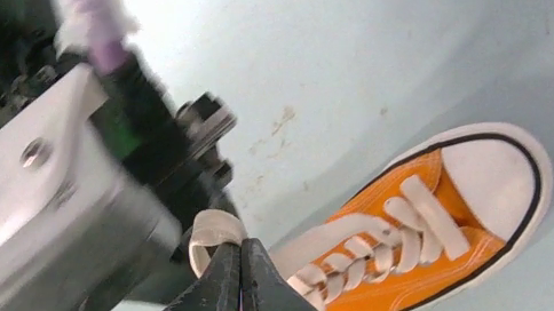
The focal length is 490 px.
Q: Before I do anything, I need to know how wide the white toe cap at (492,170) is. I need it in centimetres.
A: 3.9 centimetres
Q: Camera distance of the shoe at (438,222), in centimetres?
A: 27.1 centimetres
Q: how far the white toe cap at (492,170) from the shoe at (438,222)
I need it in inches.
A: 1.6 inches
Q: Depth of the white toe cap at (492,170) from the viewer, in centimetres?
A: 27.0 centimetres
